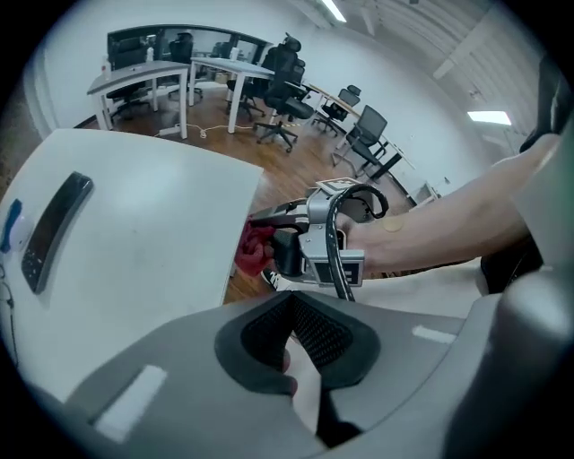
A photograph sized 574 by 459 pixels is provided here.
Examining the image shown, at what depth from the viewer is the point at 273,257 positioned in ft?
0.69

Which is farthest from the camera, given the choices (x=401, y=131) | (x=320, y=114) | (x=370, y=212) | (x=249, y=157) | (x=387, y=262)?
(x=320, y=114)

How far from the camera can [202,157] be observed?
0.553ft

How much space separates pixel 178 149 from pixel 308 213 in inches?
8.66

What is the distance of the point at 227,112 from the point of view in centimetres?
164.8

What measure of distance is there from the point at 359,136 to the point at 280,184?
1320 millimetres

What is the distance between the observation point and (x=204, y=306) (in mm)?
100

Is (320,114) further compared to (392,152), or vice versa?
(320,114)

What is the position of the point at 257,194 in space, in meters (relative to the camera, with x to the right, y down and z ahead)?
(-0.275, -0.254, 1.145)

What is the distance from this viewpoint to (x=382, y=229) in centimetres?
13.8

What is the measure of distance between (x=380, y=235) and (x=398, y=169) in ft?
14.26

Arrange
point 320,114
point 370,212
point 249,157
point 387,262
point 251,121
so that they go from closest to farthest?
point 387,262
point 370,212
point 249,157
point 251,121
point 320,114

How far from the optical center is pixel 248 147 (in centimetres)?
140.5

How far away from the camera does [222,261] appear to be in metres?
0.12

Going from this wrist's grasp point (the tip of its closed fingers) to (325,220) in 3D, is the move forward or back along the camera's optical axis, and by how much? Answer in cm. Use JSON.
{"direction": "forward", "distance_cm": 5.2}

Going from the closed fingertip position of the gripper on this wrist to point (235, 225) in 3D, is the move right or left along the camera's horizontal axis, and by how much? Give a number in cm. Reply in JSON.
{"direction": "left", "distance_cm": 6.9}

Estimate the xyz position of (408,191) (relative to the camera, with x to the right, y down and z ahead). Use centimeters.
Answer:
(351.2, -97.0, 319.9)

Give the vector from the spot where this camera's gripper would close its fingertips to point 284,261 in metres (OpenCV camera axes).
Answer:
(-0.015, 0.002, 0.086)

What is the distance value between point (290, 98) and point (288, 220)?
1.80 metres

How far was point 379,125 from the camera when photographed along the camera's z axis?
163.3 cm

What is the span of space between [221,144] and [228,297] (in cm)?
146.3

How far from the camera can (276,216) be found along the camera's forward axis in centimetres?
20.2

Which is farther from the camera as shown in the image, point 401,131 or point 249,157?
point 401,131

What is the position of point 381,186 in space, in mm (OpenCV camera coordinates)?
(2014, -837, 2590)

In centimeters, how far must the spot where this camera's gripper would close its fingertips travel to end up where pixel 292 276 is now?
7.8

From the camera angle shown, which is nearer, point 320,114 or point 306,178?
point 306,178

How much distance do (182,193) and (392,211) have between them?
10.055 feet
